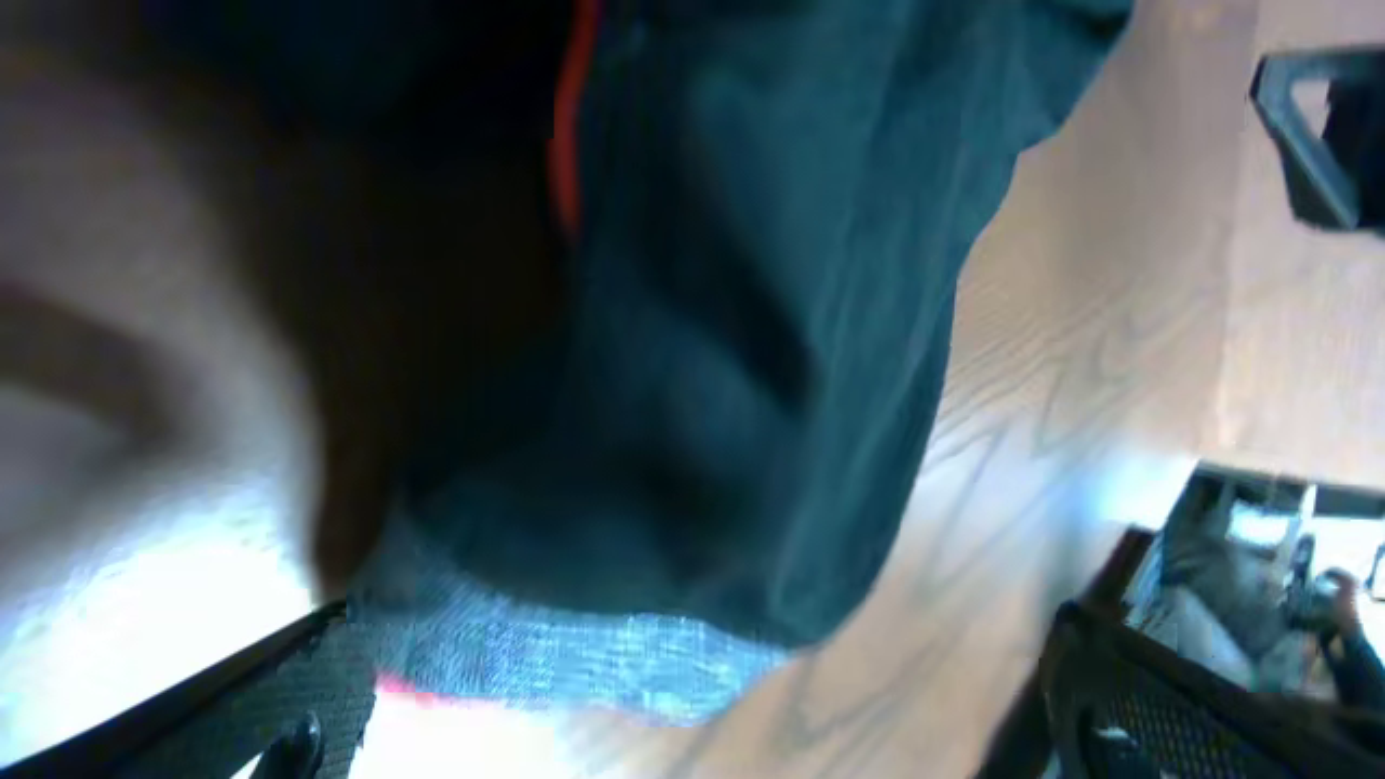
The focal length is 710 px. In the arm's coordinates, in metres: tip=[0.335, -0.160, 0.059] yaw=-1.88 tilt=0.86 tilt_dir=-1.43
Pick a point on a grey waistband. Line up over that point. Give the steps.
Grey waistband: at (587, 652)
Going straight down, the gripper lands at: (621, 606)
Offset right in the image ≈ 0.003 m
Offset up in the image ≈ -0.013 m
Image right, in the arm's axes = (cos(yaw), sin(yaw)) = (cos(-1.88), sin(-1.88)) = (-0.304, -0.953)
Image up, in the arm's axes = (-sin(yaw), cos(yaw)) = (0.953, -0.304)
Move = offset right · image right + offset up · image up = 0.003 · (-0.304, -0.953) + (-0.013) · (0.953, -0.304) = (-0.013, 0.001) m
Goal = tip + move = (0.335, -0.160) + (-0.013, 0.001) = (0.322, -0.159) m
Length of the move = √((-0.013)² + 0.001²) = 0.013 m
Lined up before moving (within 0.02 m)? 0.013 < 0.02, so yes
